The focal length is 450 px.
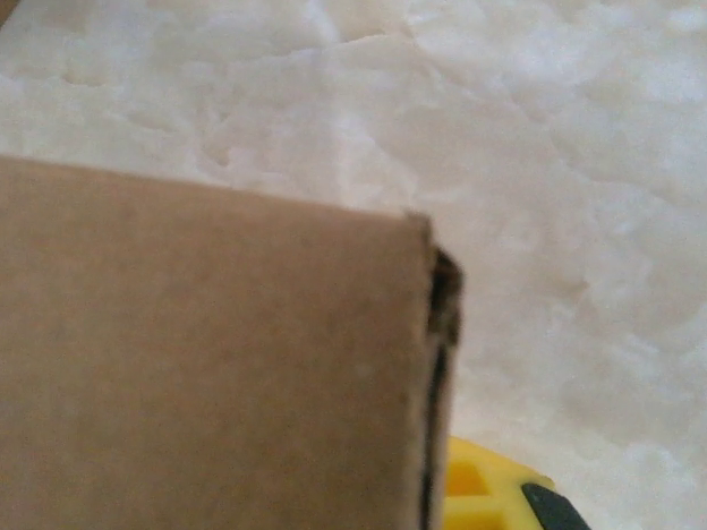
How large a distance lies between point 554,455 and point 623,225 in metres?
0.094

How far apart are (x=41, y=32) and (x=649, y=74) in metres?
0.268

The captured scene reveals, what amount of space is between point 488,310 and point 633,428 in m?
0.069

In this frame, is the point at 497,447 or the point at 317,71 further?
the point at 317,71

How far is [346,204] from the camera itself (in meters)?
0.183

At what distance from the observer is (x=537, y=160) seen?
0.183 metres

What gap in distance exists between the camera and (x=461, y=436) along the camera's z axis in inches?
6.53

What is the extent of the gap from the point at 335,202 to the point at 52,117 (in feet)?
0.428

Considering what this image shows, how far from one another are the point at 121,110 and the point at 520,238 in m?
0.177

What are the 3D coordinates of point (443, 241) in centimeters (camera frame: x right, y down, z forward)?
(3.6, -0.9, 17.9)

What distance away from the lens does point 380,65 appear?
0.631ft

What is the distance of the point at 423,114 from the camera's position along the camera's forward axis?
188mm

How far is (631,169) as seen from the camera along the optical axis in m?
0.181

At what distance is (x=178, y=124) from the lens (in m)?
0.191

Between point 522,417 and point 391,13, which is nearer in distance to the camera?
point 522,417

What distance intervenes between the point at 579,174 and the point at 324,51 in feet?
0.393

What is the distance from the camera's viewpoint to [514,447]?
165mm

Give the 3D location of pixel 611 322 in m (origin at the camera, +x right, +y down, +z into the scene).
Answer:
(0.100, 0.022, 0.171)

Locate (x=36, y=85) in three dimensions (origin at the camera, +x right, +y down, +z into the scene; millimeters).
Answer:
(-140, -79, 197)

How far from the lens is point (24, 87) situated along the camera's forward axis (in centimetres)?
19.7

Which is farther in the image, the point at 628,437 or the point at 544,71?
the point at 544,71
